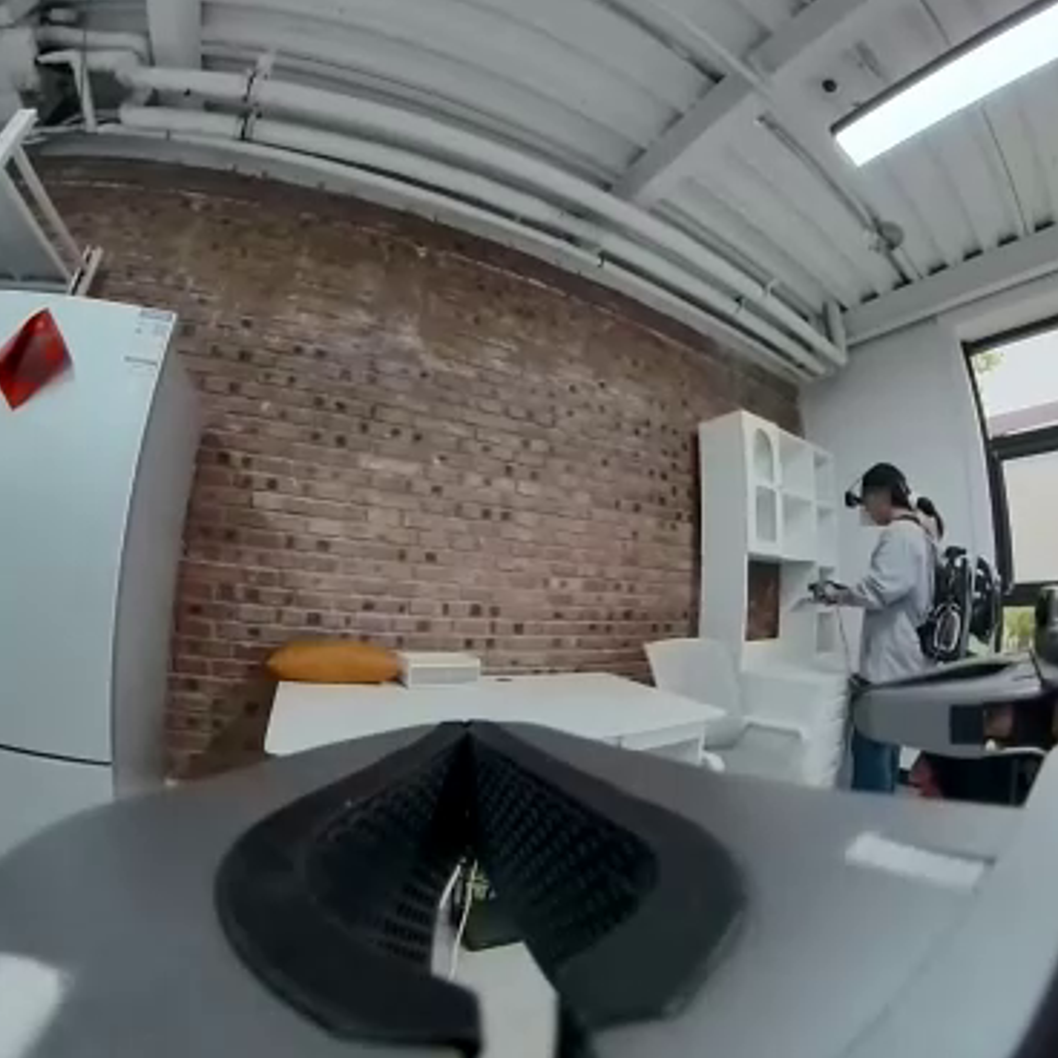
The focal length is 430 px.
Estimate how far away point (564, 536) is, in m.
1.741
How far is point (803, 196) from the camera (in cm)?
162.6
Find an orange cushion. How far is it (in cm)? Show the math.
Location: (320, 659)
Edge pixels: (268, 662), (398, 662)
Apparent size = 398 - 268 = 130 px
True size ≈ 36.6 cm
Distance = focal length · true size / apparent size = 430 · 36.6 / 130 = 121.1 cm
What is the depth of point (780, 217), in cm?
178.2
